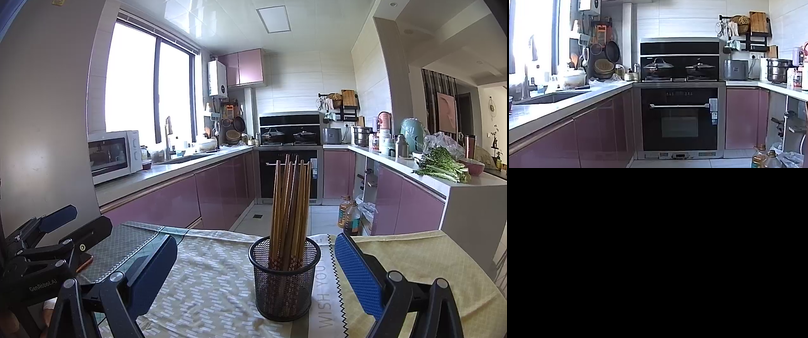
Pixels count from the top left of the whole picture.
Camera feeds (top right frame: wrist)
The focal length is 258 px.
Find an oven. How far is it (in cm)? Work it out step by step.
Location: (680, 120)
Edge pixels: (636, 120), (724, 119)
Size in the image = sqrt((724 - 636)**2 + (120 - 119)**2) = 88 px
Physical size ~ 86.3 cm
Depth = focal length * physical size / size in the image = 258 * 86.3 / 88 = 253.0 cm
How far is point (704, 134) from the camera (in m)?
2.563
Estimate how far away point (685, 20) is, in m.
2.841
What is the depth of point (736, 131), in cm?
257.1
